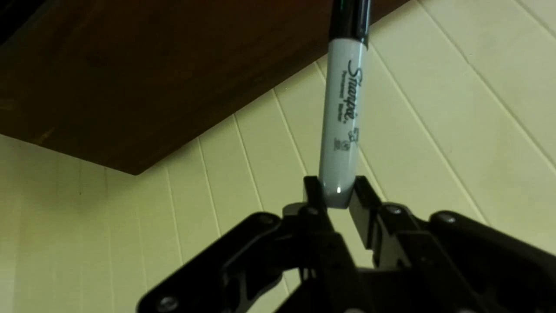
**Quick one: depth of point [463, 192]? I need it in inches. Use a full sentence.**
Point [463, 192] is at a depth of 13.9 in.

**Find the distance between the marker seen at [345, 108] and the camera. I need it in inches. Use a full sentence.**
The marker seen at [345, 108] is at a depth of 6.2 in.

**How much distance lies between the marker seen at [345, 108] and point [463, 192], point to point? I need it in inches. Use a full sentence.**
A string stretched from the marker seen at [345, 108] to point [463, 192] would measure 10.6 in.

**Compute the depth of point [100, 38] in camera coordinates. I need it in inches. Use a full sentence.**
Seen from the camera, point [100, 38] lies at a depth of 13.8 in.

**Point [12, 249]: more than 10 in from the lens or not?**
yes

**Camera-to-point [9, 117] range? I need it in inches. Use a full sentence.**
Along the camera's viewing axis, point [9, 117] is 15.8 in out.

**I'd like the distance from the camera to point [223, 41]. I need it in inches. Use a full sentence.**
Point [223, 41] is at a depth of 15.9 in.

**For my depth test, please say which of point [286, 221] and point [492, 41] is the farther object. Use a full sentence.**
Checking point [286, 221] against point [492, 41], the farther from the camera turns out to be point [492, 41].

